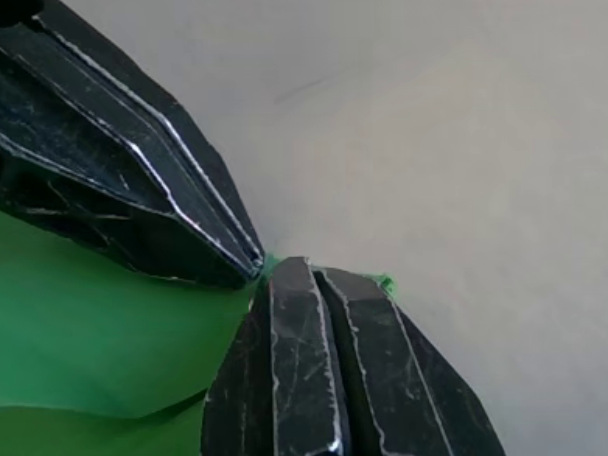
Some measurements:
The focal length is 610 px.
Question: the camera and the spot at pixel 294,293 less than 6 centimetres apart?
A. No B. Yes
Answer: A.

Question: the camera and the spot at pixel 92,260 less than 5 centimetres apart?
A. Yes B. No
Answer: B.

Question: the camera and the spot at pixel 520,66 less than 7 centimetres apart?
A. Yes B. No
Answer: B.

